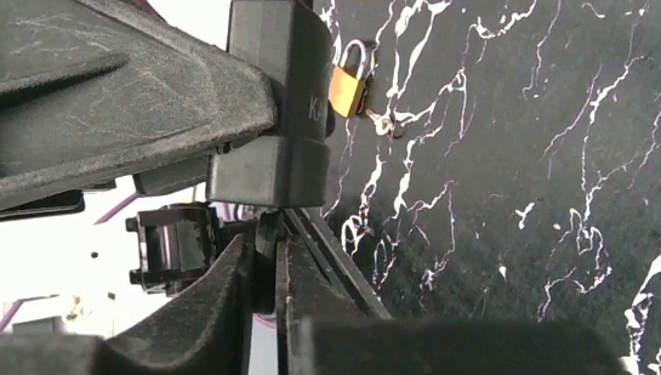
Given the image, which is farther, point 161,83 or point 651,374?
point 651,374

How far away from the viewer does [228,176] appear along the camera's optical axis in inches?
4.66

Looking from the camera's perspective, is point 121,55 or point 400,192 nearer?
point 121,55

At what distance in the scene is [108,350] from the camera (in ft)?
0.116

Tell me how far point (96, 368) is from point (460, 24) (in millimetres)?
317

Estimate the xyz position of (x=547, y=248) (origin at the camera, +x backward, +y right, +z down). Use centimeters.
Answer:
(-26.9, 10.7, 3.0)

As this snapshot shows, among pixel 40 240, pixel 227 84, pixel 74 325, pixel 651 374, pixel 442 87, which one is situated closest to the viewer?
pixel 227 84

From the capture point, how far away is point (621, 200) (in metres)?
0.236

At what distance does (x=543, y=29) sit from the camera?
268 mm

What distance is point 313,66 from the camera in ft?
0.406

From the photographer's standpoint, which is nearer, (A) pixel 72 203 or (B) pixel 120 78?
(B) pixel 120 78

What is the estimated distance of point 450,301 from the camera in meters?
0.331

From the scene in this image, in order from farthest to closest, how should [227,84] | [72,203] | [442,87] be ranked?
[442,87], [72,203], [227,84]

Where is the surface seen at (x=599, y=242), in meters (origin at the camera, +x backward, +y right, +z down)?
(-0.245, 0.121, 0.025)

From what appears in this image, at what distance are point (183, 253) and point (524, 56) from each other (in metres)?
0.318

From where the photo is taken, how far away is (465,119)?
1.037 ft

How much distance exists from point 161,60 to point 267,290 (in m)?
0.066

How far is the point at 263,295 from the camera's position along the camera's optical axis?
0.140 meters

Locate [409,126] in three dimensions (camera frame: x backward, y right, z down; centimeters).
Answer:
(-36.1, 5.3, -4.1)

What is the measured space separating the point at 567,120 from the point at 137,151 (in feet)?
0.702

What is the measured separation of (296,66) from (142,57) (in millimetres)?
34

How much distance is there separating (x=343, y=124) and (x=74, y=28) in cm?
32.7

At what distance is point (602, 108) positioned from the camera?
0.796 ft
